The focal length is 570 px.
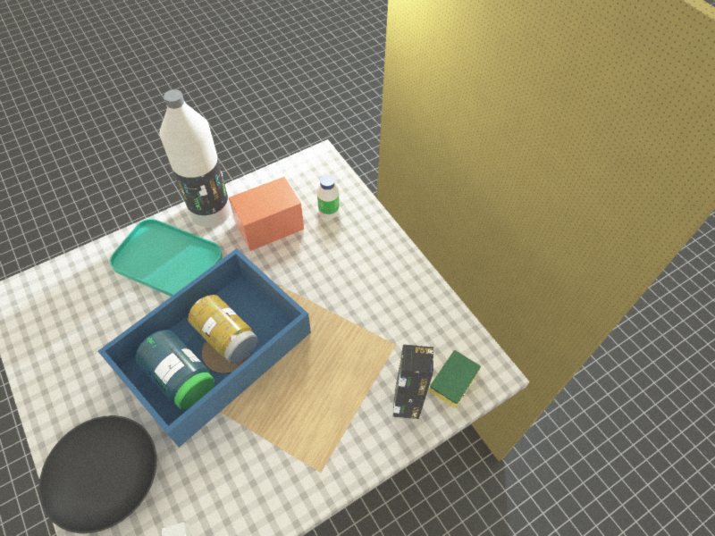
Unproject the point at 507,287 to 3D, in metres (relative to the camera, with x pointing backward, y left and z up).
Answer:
(-1.256, -0.330, -0.042)

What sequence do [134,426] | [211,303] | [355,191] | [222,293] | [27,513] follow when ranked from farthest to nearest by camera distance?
[27,513], [355,191], [222,293], [211,303], [134,426]

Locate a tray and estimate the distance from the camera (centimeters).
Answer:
(164,256), 115.5 centimeters

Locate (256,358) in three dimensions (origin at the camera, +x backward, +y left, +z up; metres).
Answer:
(-0.958, 0.171, -0.153)

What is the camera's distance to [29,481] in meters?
1.724

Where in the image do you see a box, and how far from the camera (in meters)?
[267, 213], 1.113 meters

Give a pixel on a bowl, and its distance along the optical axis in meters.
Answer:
[97, 474], 0.920 meters

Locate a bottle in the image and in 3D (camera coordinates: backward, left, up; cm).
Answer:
[194, 162], at (-104.0, 29.8, 19.4)

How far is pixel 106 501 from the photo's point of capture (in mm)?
898

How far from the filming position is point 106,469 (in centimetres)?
92.5

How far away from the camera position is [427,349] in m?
0.830

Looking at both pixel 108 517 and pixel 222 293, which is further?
pixel 222 293

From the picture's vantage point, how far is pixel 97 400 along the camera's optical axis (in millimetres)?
992

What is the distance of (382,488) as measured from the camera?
172.5 centimetres

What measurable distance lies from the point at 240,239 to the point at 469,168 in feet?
1.627

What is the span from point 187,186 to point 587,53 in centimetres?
72.8

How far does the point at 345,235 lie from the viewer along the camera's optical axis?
3.913ft

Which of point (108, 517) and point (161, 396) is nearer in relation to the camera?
point (108, 517)

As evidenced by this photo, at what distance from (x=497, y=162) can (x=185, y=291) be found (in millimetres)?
628

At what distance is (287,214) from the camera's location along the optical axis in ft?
3.722

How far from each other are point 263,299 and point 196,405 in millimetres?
259
